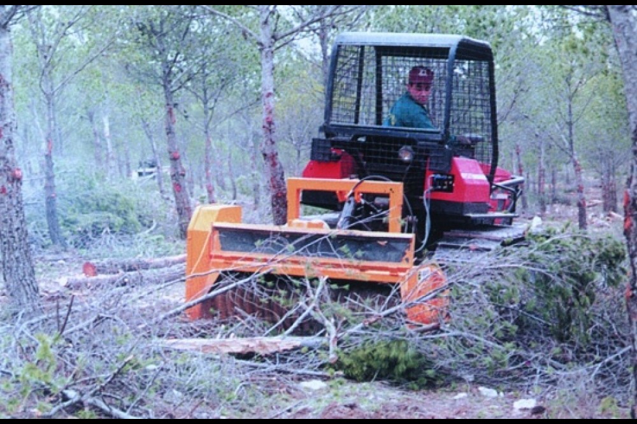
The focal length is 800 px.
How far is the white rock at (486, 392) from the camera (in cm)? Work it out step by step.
Edges: (478, 389), (498, 395)
Physical size ≈ 14.8 cm
Size in the image = sqrt((498 - 478)^2 + (395 - 389)^2) = 21 px
Depth = focal length * physical size / size in the image = 800 * 14.8 / 21 = 563.8 cm
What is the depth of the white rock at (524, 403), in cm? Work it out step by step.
Edges: (512, 404), (536, 403)
Physical size ≈ 15.6 cm
Size in the image = sqrt((536 - 512)^2 + (404 - 403)^2) = 24 px
Depth = focal length * physical size / size in the image = 800 * 15.6 / 24 = 520.0 cm
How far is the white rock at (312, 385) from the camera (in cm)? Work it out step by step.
Edges: (299, 386), (326, 384)
Physical size ≈ 19.3 cm
Size in the image = sqrt((326 - 299)^2 + (386 - 384)^2) = 27 px
Depth = focal length * physical size / size in the image = 800 * 19.3 / 27 = 571.9 cm
